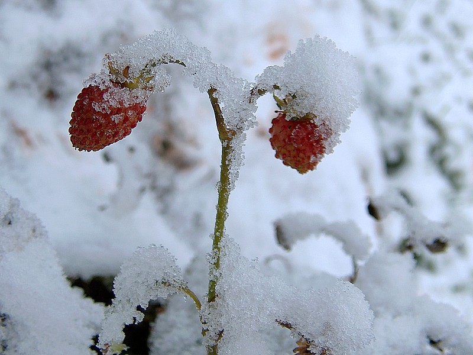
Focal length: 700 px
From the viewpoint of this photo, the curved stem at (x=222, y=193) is 4.5 in away.
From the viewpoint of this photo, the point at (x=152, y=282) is 4.7 in away.
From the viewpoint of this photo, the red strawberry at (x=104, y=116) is 4.3 in away.
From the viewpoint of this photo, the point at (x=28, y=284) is 4.9 in away.
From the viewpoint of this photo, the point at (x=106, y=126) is 4.4 in away.
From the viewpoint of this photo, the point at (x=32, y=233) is 5.1 in away.
